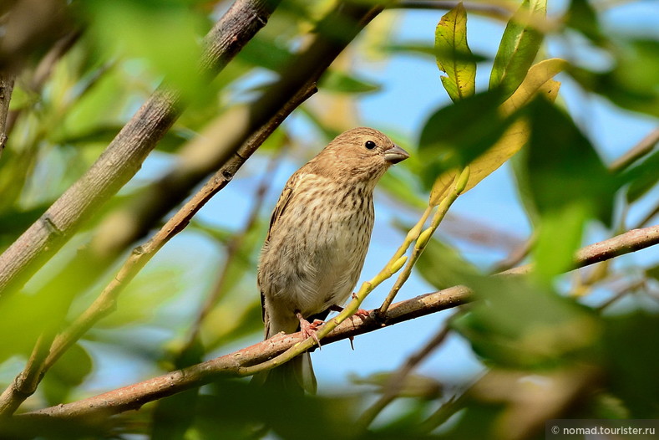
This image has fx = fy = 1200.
Width across the brown bird @ (320, 243), please. [cm] Format: JSON
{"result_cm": 4.6}
Report the depth value at the brown bird @ (320, 243). [cm] Format: JSON
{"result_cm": 53.0}
